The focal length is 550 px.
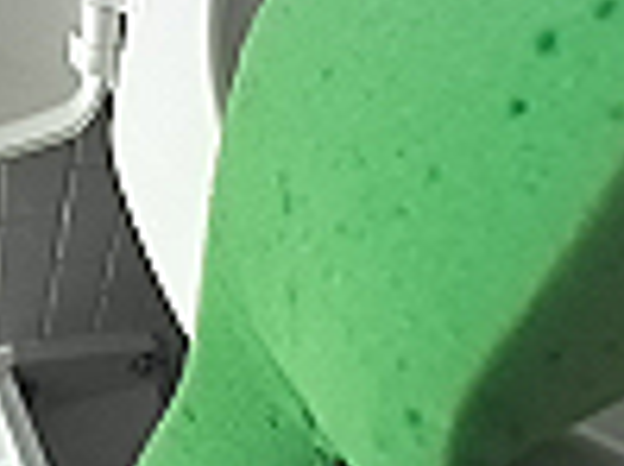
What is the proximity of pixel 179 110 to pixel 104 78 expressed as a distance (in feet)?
0.242

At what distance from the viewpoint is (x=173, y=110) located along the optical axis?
0.276 m

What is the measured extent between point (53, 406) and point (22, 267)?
10.90 inches

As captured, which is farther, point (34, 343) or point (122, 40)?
point (34, 343)

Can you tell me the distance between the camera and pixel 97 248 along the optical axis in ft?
2.613

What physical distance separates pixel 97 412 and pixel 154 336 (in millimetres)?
153

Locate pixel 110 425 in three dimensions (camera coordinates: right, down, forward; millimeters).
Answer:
(-338, 322, 918)

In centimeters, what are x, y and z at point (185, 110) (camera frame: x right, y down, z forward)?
(-6.2, -6.1, 26.9)

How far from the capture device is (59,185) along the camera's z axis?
0.701 metres

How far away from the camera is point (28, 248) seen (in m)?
0.729

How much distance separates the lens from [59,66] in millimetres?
312

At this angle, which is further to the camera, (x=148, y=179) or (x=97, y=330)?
(x=97, y=330)

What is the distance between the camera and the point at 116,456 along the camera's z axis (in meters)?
0.875

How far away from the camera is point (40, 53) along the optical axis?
30.7 cm

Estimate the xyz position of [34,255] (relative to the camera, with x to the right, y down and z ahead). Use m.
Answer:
(-0.377, 0.030, 0.739)

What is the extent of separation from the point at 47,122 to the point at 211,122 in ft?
0.406

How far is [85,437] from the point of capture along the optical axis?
87.8 cm

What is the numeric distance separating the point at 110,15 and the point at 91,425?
31.03 inches

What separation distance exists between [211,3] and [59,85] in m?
0.120

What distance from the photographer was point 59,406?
89.4 centimetres
